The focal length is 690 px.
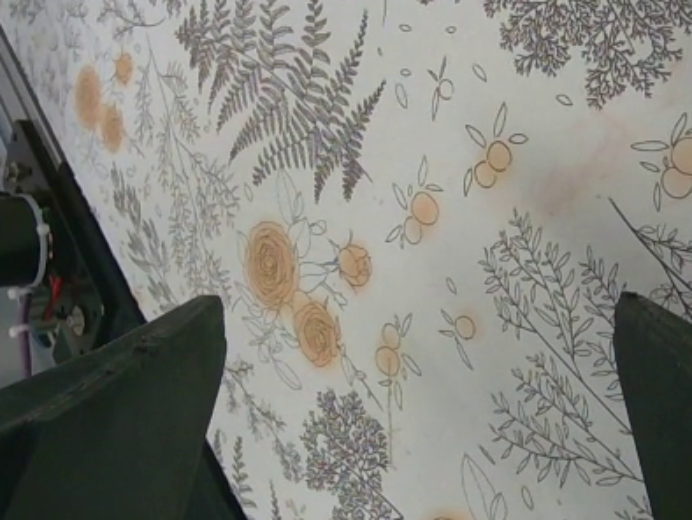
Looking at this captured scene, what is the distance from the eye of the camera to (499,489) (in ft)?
0.744

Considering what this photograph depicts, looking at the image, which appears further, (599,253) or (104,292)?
(104,292)

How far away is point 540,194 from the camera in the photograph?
0.202m

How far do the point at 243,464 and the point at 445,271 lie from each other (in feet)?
0.561

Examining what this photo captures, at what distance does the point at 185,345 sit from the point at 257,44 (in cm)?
20.9

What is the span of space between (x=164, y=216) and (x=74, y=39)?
16.2 centimetres

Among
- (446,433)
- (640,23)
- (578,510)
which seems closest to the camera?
(640,23)

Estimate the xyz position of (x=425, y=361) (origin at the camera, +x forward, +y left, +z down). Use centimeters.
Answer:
(24.6, -2.9, 3.6)

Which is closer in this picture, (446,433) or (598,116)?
(598,116)

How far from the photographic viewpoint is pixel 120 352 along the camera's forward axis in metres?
0.111

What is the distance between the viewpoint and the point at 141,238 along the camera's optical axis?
411 millimetres

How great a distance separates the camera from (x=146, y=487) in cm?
11.2

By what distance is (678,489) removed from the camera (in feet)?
0.353

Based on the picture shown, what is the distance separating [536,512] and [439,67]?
0.147 m

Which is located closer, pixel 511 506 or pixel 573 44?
pixel 573 44

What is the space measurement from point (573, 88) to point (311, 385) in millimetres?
170

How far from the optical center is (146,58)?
386 millimetres

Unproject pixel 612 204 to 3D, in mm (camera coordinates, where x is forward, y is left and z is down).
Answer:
(185, -74, -15)

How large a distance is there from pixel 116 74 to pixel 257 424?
223mm

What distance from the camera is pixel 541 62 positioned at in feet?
0.645

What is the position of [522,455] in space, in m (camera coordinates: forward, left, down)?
(0.218, -0.056, 0.062)

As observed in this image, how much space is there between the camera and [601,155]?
0.608 feet

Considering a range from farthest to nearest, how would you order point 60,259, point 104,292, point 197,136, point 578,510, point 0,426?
1. point 60,259
2. point 104,292
3. point 197,136
4. point 578,510
5. point 0,426
